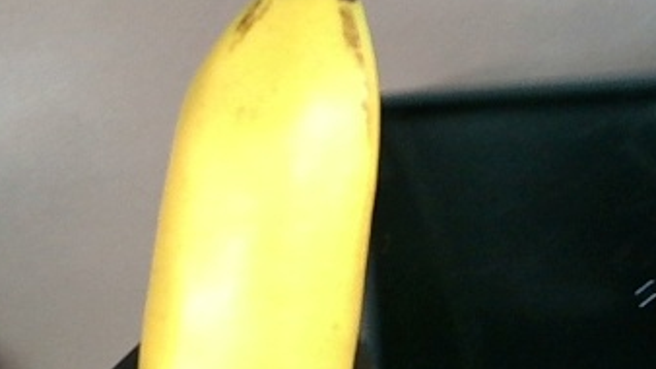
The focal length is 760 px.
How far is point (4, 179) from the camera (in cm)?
39.3
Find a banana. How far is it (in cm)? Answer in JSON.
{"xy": [253, 311], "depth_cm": 12.0}
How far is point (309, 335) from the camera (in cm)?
12.2
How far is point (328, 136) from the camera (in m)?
0.121
